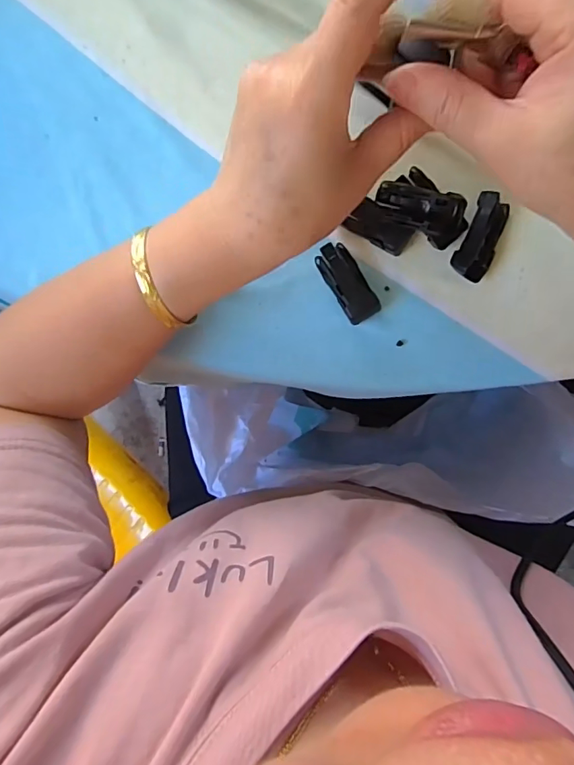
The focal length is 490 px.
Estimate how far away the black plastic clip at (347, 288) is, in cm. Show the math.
Opposite edges: (324, 245), (369, 318)
Real size ≈ 5.1 cm
Apparent size = sqrt((369 - 324)^2 + (318 - 245)^2) = 86 px
Depth = focal length * real size / apparent size = 490 * 5.1 / 86 = 29.1 cm
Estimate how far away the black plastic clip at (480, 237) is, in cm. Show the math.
Opposite edges: (498, 193), (461, 276)
Real size ≈ 5.1 cm
Apparent size = sqrt((498 - 461)^2 + (276 - 193)^2) = 91 px
Depth = focal length * real size / apparent size = 490 * 5.1 / 91 = 27.5 cm
